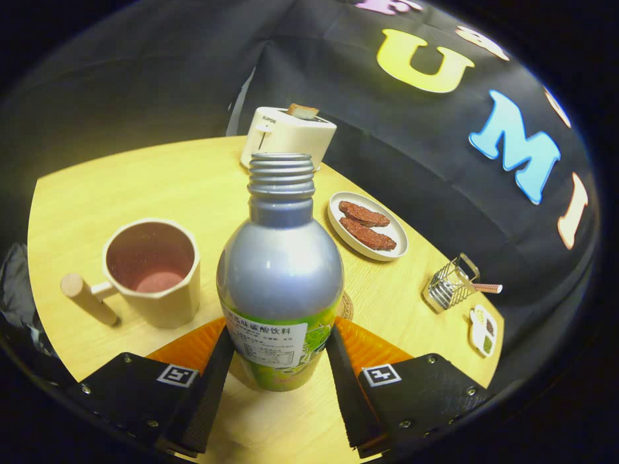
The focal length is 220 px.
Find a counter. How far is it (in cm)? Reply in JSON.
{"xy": [182, 185], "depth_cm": 38.8}
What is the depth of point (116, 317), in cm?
18.5
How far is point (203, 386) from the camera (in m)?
0.063
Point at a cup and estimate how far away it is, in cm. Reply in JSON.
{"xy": [152, 272], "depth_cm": 22.2}
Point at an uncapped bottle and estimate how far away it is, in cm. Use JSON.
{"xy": [281, 279], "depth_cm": 7.8}
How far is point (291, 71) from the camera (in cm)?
63.5
